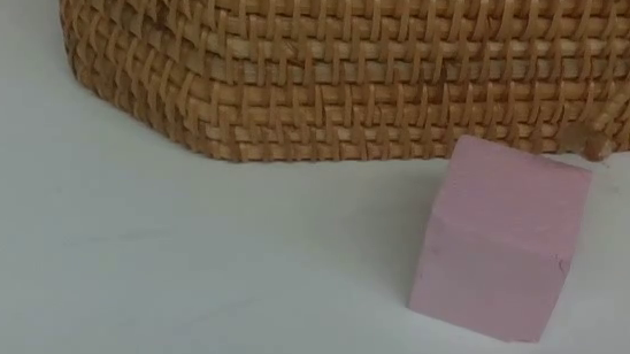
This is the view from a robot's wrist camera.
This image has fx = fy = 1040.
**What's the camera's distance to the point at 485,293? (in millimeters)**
257 millimeters

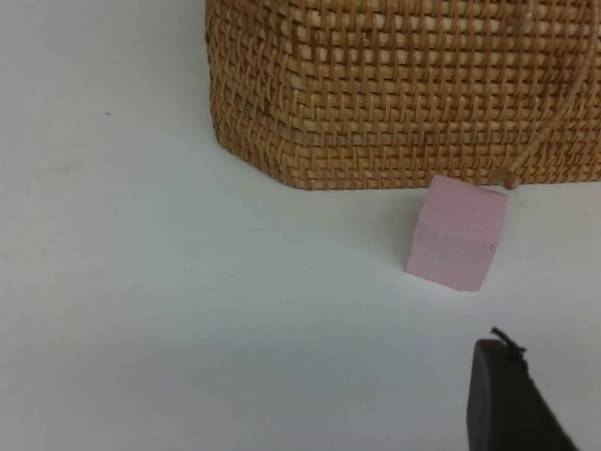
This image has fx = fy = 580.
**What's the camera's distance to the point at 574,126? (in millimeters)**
290 millimeters

